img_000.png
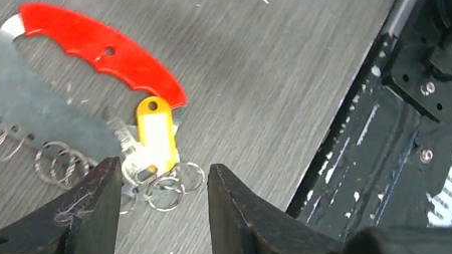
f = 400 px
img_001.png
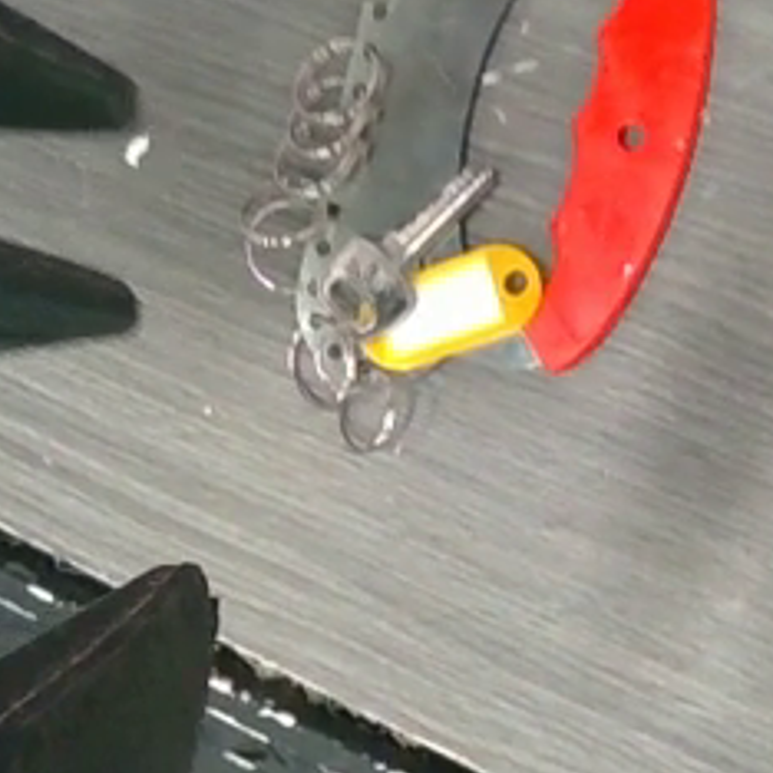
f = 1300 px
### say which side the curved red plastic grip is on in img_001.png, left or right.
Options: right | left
right

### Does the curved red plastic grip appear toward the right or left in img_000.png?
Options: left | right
left

